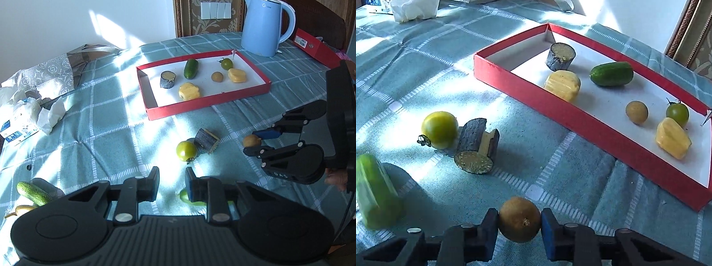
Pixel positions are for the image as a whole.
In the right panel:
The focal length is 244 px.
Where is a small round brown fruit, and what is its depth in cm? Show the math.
Position in the image: (518, 216)
Edges: (519, 197), (519, 243)
Size in pixels = 243 - 197 = 46 px
Physical size: about 2.7 cm
Distance from the camera = focal length * physical size / size in pixels = 244 * 2.7 / 46 = 14.3 cm
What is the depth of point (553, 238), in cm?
9.9
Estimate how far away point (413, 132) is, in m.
0.23
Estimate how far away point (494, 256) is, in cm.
16.8
